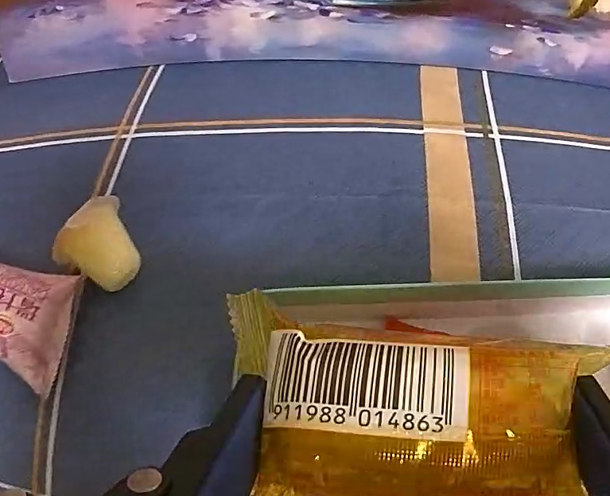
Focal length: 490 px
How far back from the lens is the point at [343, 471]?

From the viewpoint of this photo, the point at [343, 471] is 9.6 centimeters away.

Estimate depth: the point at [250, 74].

The depth at the point at [250, 74] is 32.8 centimeters.

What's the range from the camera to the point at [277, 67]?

The point at [277, 67] lies at roughly 33.0 centimeters from the camera.

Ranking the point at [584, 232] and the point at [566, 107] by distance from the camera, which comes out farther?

Between the point at [584, 232] and the point at [566, 107], the one lying at greater depth is the point at [566, 107].

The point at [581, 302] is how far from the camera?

Relative to the camera, the point at [581, 302] sits at a depth of 21.0 centimeters.

